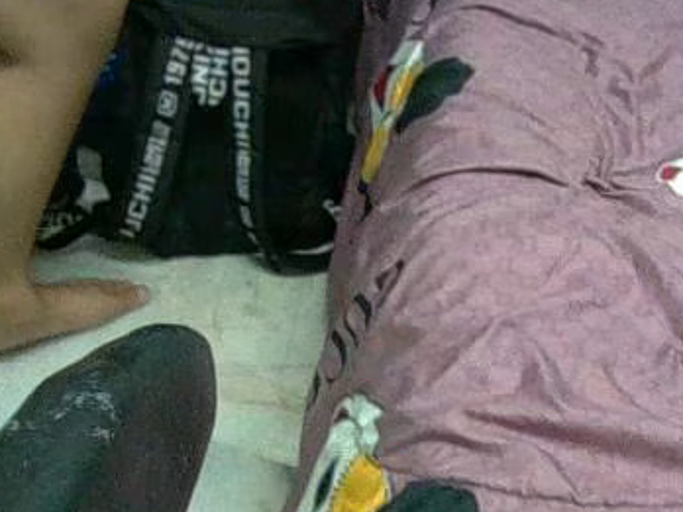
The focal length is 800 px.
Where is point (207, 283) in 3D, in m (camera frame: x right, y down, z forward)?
(-0.180, 0.039, 1.102)

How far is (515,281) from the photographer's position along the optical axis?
52.9cm

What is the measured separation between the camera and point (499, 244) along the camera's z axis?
56.1 centimetres

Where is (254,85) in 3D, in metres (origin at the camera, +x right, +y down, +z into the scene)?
(-0.103, -0.205, 0.996)

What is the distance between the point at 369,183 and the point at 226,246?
1.189 feet

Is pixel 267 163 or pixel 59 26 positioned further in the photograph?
pixel 267 163

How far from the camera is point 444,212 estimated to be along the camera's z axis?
1.963ft

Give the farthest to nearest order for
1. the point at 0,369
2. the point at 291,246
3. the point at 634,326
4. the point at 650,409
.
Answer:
the point at 291,246 → the point at 0,369 → the point at 634,326 → the point at 650,409

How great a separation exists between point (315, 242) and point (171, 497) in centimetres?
104.8

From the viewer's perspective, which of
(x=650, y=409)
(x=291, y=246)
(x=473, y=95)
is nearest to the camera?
(x=650, y=409)

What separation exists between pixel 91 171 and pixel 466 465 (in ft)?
2.944

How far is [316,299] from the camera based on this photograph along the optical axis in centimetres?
108.6

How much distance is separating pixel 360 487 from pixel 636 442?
163mm

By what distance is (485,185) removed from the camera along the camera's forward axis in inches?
24.44

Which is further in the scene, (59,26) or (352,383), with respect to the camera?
(59,26)

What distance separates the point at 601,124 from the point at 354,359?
31.6 centimetres

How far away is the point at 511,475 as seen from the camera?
41.2 cm

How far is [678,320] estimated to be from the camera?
0.500m

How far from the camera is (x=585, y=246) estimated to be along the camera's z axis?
0.557 meters

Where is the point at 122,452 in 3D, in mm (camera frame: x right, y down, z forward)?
(-19, 18, 72)

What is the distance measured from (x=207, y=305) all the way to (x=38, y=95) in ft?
1.220

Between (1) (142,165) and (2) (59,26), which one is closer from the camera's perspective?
(2) (59,26)

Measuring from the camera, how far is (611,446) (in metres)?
0.420
